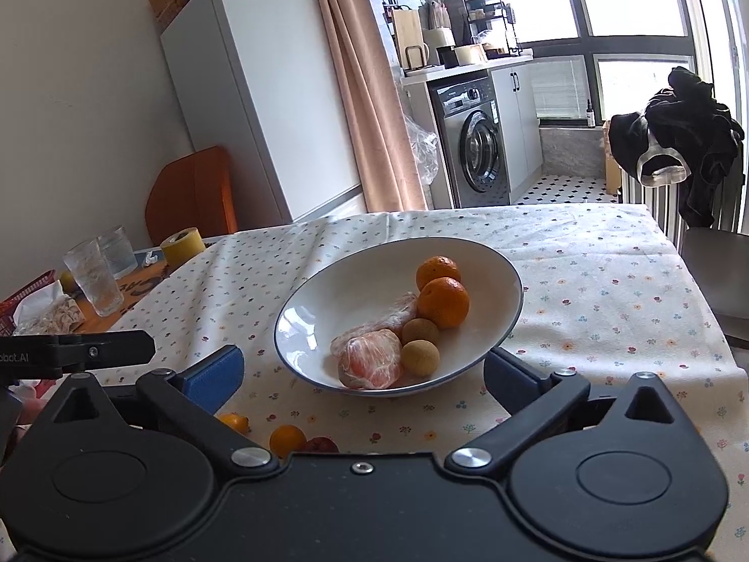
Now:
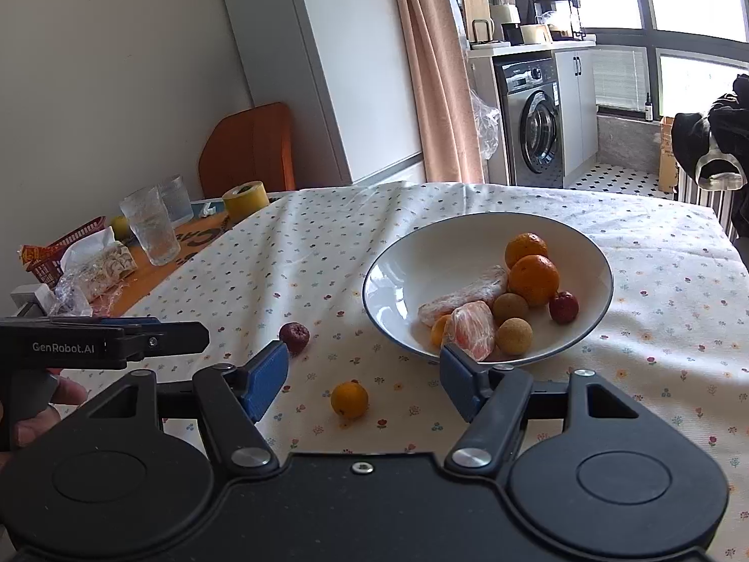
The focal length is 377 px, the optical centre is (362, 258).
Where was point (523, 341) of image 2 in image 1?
[428, 364]
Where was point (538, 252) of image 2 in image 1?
[446, 274]
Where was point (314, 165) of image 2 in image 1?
[255, 206]
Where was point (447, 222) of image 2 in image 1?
[361, 253]
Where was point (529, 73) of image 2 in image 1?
[465, 95]
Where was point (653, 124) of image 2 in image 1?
[596, 129]
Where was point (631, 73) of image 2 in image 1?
[571, 82]
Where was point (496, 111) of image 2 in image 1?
[433, 136]
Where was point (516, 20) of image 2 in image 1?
[451, 43]
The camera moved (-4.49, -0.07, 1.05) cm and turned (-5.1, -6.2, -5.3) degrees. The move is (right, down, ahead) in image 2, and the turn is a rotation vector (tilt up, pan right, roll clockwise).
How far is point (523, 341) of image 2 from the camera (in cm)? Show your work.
Same point in image 1: (428, 364)
Lens distortion: too large to triangulate
Depth ≈ 24.1 cm
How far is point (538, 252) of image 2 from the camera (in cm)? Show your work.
Same point in image 1: (446, 274)
Lens distortion: too large to triangulate
Depth ≈ 30.4 cm
